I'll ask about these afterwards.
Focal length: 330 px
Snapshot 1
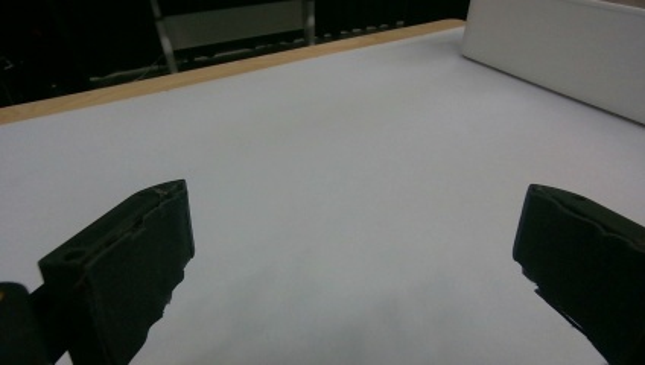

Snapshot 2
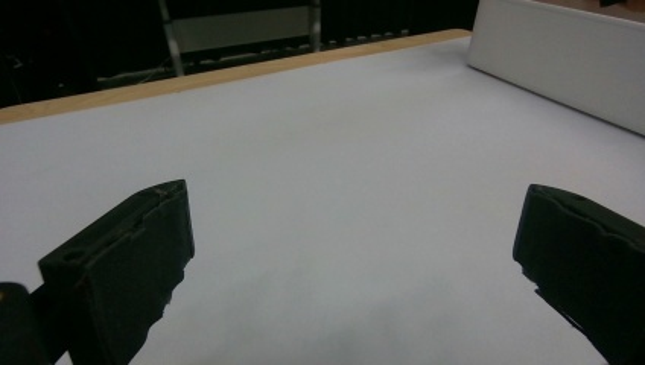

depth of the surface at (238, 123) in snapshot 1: 320 mm.
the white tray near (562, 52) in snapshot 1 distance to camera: 353 mm.
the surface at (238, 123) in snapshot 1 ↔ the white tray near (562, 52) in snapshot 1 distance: 352 mm.
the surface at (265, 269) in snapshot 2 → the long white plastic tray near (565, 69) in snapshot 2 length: 388 mm.
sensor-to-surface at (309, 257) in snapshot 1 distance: 201 mm.
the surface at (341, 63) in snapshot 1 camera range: 441 mm.
